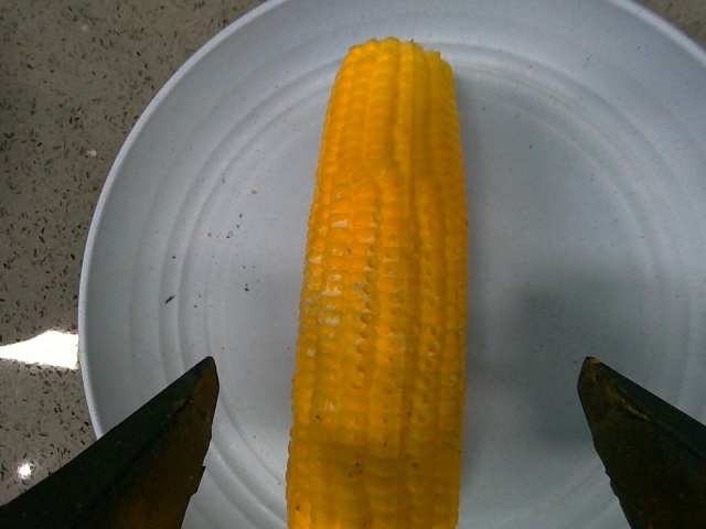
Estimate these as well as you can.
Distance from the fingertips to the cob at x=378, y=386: 11mm.
